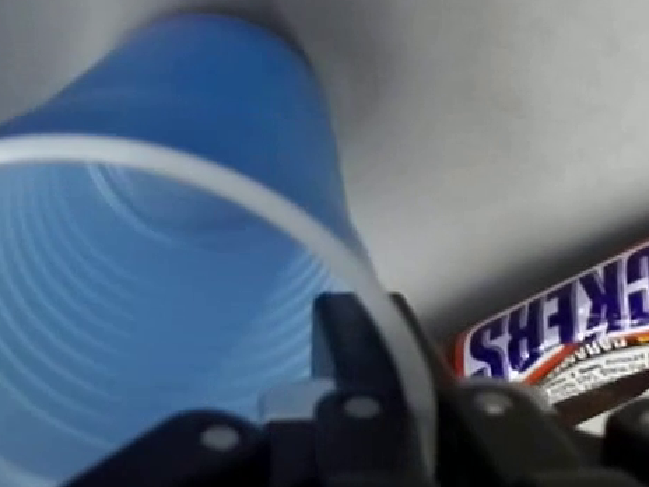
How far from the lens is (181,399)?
0.664ft

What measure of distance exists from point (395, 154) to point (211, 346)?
0.065 m

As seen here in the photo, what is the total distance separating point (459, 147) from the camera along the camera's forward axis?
24.3cm

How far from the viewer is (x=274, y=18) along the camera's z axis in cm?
22.8

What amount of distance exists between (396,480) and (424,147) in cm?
14.8

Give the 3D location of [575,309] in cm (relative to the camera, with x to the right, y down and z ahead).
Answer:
(5.5, 1.5, 23.6)

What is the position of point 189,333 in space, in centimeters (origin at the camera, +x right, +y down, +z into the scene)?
(-2.9, 1.9, 21.7)

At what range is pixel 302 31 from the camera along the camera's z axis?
0.754 ft

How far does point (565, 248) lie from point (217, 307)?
0.283 ft

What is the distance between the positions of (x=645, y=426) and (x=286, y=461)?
4.2cm

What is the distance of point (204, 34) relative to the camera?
20.6 cm

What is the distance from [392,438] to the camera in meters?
0.117

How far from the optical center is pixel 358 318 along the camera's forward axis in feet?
0.491

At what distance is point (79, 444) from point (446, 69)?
0.380 ft

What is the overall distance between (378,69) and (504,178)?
4.0cm

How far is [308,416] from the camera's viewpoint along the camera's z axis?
0.127 meters

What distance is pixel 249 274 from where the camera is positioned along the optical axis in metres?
0.234

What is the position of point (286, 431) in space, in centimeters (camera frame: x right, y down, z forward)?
(-0.5, 2.3, 12.4)
